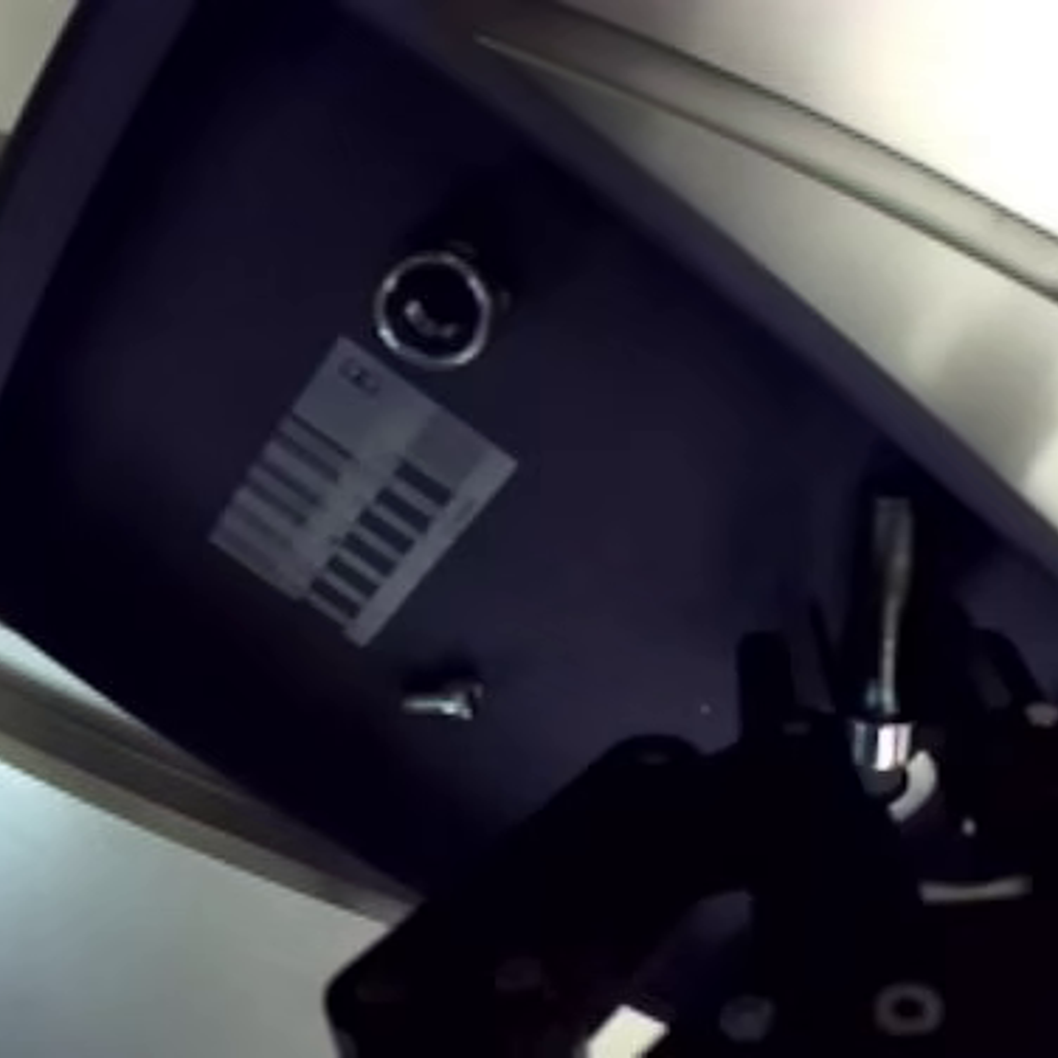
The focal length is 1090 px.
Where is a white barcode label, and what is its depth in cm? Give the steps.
Position in the image: (375, 476)
Edges: (273, 435), (440, 555)
Size in pixels = √((440 − 273)² + (555 − 435)²) = 206 px
Real size ≈ 3.6 cm
Distance = focal length × real size ÷ size in pixels = 1090 × 3.6 ÷ 206 = 19.0 cm
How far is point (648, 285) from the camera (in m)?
0.160
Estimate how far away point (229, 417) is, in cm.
17.2
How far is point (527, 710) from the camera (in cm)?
20.0
